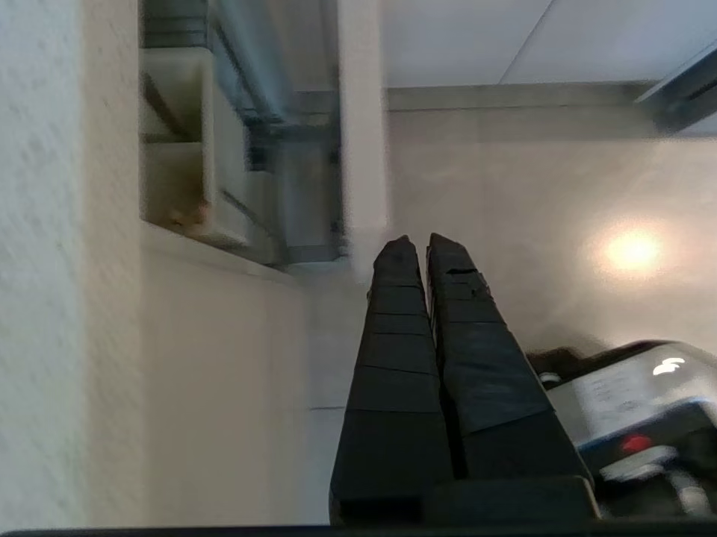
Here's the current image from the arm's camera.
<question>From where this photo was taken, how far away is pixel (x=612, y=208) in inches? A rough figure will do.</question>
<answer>39 inches</answer>
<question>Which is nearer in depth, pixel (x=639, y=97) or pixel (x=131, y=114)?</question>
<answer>pixel (x=131, y=114)</answer>
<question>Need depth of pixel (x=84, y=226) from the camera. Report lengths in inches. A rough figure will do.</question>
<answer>6 inches</answer>
